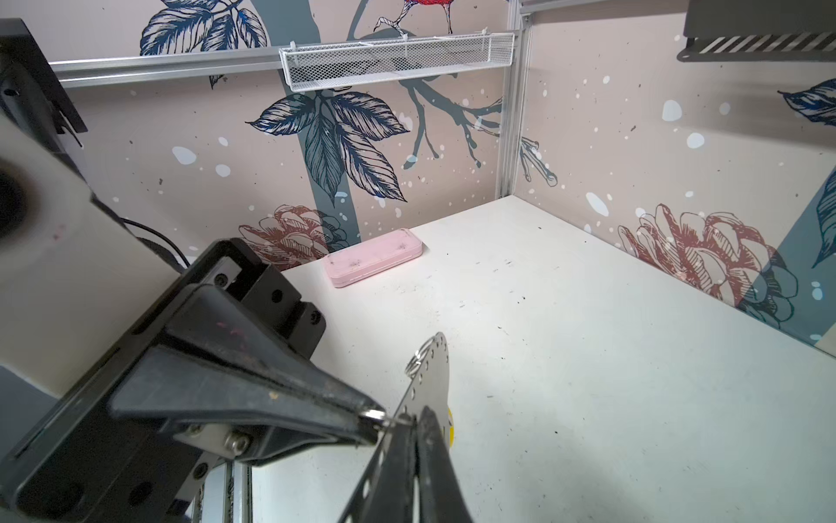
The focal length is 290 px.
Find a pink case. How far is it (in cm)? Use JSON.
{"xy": [361, 260], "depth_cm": 60.2}
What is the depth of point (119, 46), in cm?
44.5
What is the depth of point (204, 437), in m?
0.11
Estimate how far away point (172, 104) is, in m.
0.50
